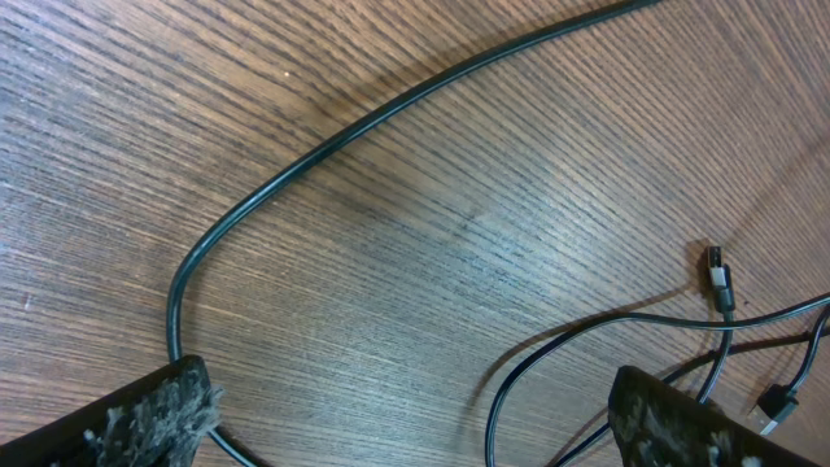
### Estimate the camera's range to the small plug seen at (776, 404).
9.6 inches

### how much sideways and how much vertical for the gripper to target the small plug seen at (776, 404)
8.3 inches right and 4.9 inches down

